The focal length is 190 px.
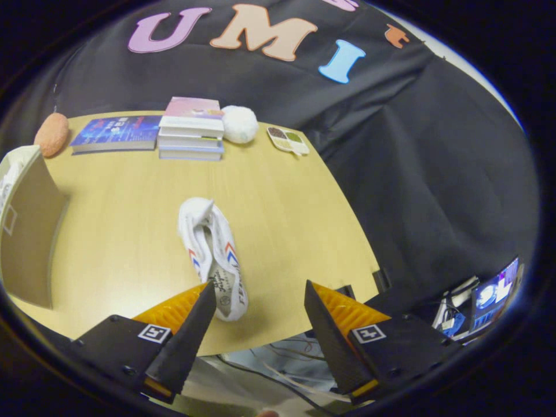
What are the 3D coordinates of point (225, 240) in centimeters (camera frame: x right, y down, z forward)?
(-8.6, 6.0, 29.7)

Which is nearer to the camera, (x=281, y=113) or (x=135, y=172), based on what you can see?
(x=135, y=172)

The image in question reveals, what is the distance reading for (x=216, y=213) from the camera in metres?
0.316

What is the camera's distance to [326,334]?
81mm

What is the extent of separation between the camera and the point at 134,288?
0.705 feet

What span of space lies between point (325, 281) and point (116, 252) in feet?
1.371

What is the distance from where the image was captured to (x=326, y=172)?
2.182 ft

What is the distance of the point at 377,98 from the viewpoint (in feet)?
2.577

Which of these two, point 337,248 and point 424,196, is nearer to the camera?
point 337,248

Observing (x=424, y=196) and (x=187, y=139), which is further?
(x=424, y=196)

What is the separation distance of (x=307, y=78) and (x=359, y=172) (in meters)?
0.674

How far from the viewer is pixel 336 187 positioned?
0.624 m

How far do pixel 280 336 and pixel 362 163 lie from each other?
1.070 m

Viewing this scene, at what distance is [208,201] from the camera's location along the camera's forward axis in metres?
0.344

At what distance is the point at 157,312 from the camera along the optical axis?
0.081 metres

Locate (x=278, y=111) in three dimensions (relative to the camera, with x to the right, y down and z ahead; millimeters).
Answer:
(11, -521, 782)

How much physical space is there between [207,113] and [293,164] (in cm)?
32.6

